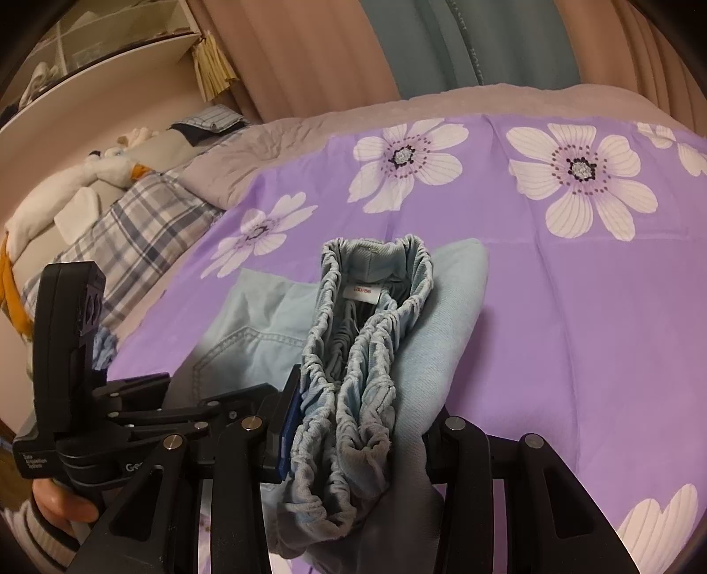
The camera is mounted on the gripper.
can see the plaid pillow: yes
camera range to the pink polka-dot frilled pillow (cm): not in frame
